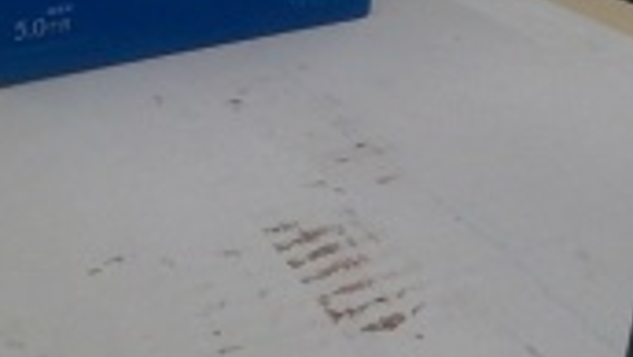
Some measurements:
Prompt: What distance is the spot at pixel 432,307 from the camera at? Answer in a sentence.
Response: The depth is 0.302 m.

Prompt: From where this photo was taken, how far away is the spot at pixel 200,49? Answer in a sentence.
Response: Its depth is about 0.509 m.

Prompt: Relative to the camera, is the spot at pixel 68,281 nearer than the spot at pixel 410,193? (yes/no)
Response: Yes.

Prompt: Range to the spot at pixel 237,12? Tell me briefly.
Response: Estimated at 0.510 m.

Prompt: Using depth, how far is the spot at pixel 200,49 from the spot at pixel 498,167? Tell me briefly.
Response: Around 0.212 m, point to point.

